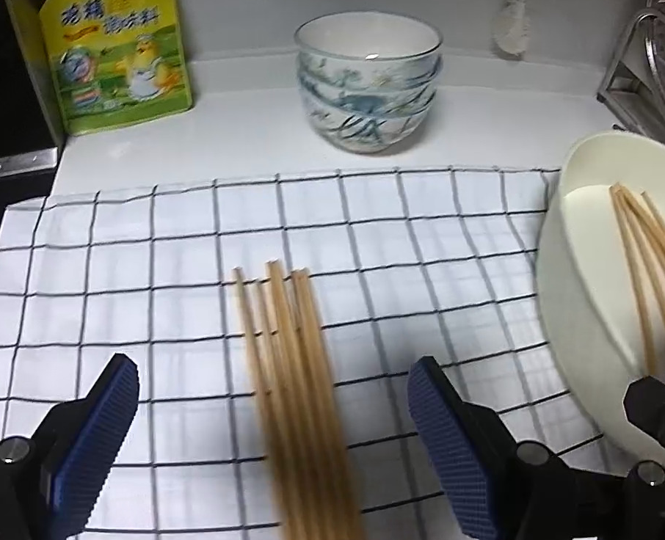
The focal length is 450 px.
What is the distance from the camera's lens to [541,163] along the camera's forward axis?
41.5 cm

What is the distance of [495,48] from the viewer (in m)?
0.449

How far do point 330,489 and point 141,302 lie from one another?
0.166 m

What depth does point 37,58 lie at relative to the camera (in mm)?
285

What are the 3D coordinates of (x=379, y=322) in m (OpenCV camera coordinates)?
(0.030, 0.034, 0.290)

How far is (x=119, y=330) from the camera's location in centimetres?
26.1

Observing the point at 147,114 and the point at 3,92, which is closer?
the point at 3,92

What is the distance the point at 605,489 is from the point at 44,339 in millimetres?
297

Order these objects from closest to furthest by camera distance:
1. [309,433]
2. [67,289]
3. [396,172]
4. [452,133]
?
[309,433] → [67,289] → [396,172] → [452,133]

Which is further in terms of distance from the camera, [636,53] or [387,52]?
[636,53]

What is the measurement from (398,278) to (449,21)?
0.297m

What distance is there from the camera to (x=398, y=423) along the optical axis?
253mm

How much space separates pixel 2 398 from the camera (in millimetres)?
215

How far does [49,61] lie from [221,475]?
14.38 inches

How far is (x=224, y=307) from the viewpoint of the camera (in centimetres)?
28.2

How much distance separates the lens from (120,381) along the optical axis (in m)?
0.099

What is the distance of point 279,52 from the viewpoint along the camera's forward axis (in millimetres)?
403

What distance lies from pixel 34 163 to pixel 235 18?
23.2cm

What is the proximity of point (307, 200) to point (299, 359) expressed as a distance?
122mm

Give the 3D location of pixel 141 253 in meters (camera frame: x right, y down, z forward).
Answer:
(-0.132, -0.011, 0.292)

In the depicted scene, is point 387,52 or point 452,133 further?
point 452,133

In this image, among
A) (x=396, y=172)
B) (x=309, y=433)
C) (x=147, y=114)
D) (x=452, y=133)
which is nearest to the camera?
(x=309, y=433)

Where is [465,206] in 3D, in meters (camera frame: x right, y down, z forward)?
(0.109, -0.050, 0.353)
